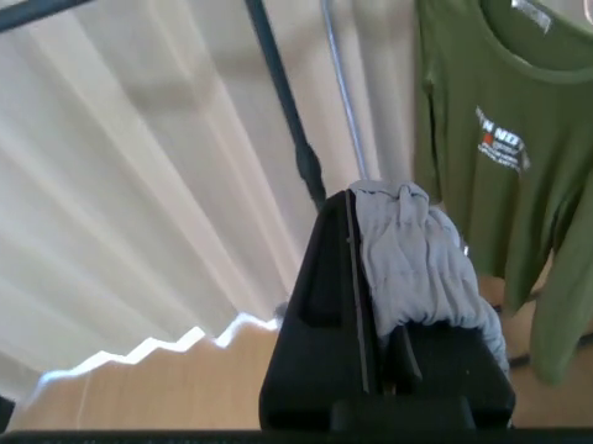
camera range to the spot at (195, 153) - 77.9 centimeters
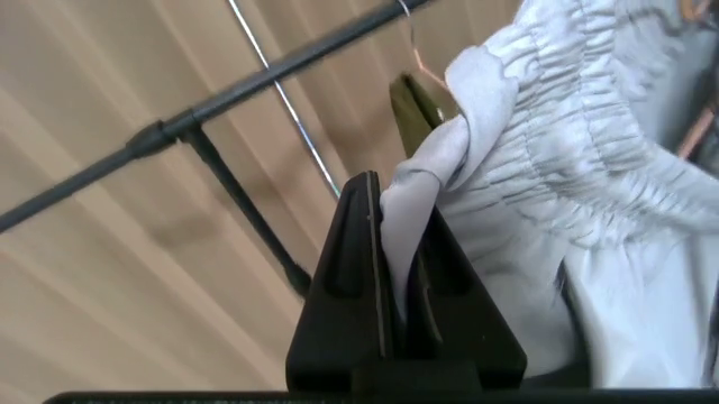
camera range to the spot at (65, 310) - 73.2 centimeters
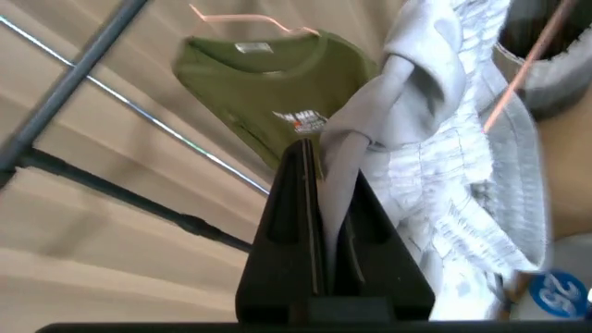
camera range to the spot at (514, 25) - 103.1 centimeters
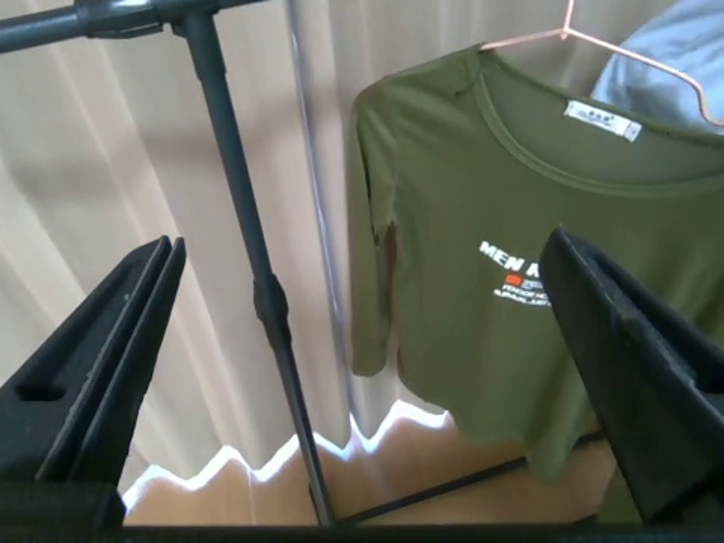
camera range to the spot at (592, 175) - 38.5 centimeters
